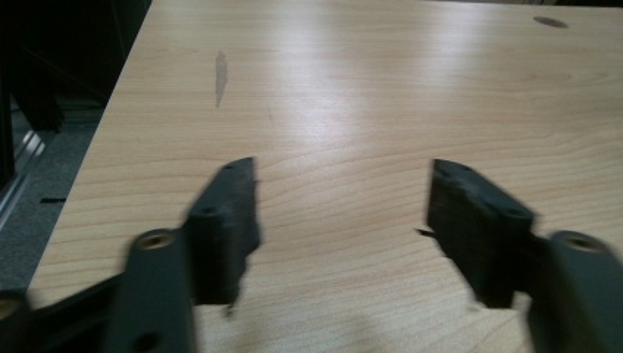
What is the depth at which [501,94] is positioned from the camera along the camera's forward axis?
278mm

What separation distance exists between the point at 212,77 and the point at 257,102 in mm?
50

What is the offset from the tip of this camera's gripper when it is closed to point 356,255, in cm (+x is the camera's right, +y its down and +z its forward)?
(1.0, 3.4, 3.3)

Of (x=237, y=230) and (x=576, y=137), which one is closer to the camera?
(x=237, y=230)

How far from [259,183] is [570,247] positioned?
0.136 meters

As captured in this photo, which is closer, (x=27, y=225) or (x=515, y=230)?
(x=515, y=230)

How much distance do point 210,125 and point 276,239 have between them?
0.317 ft

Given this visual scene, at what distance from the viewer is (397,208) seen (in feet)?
0.552

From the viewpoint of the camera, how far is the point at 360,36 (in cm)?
34.7

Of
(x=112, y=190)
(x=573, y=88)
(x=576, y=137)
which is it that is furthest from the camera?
(x=573, y=88)

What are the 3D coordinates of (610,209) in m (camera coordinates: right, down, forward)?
(0.174, 0.019, 0.184)

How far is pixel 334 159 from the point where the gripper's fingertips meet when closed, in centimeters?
8.2

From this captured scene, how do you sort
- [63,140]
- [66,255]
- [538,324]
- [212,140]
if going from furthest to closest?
1. [63,140]
2. [212,140]
3. [66,255]
4. [538,324]

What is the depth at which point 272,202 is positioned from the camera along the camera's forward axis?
16.3 centimetres

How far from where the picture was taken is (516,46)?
375 mm

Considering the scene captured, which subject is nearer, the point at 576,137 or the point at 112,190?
the point at 112,190

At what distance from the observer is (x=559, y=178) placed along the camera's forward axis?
0.658ft

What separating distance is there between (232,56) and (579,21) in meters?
0.544

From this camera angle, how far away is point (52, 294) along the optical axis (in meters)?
0.115

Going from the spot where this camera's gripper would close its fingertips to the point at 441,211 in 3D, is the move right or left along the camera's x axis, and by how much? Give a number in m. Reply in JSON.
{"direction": "right", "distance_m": 0.029}

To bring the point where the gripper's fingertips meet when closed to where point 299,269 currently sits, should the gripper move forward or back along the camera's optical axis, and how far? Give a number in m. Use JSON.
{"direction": "forward", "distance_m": 0.026}

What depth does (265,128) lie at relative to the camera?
207mm

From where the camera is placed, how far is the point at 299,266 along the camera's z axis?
0.138 meters

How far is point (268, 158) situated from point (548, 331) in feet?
0.493

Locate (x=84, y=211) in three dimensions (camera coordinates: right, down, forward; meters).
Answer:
(-0.106, 0.016, 0.148)

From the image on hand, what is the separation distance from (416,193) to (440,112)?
98 mm

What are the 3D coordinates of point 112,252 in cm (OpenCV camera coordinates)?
(-8.5, 3.2, 13.4)
